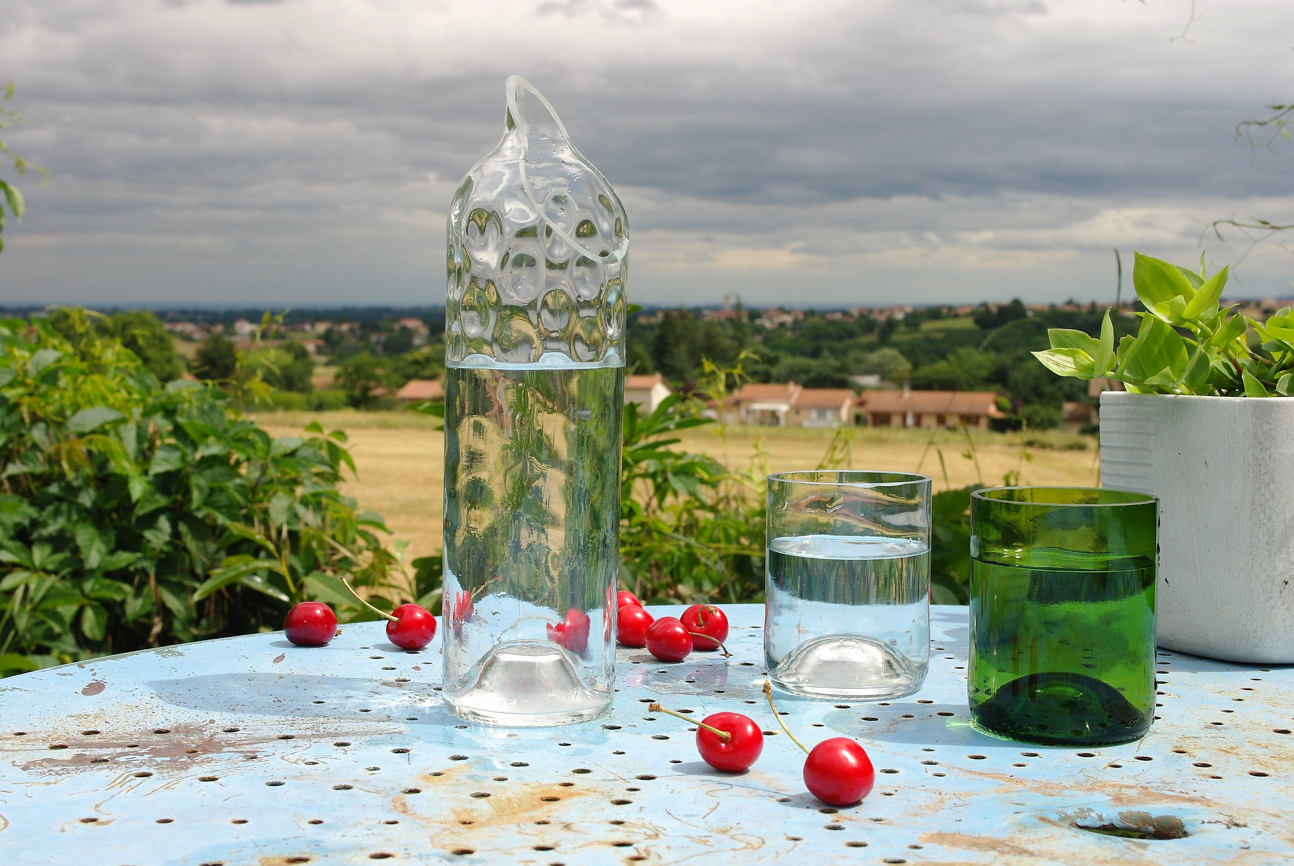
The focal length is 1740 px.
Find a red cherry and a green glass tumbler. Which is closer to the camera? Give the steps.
Red cherry: pixel (839, 772), depth ≈ 61.5 cm
Green glass tumbler: pixel (1063, 614), depth ≈ 68.0 cm
Comparison: 61.5 < 68.0
Closer: red cherry
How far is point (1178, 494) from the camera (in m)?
0.844
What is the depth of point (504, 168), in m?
0.750
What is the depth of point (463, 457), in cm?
73.3
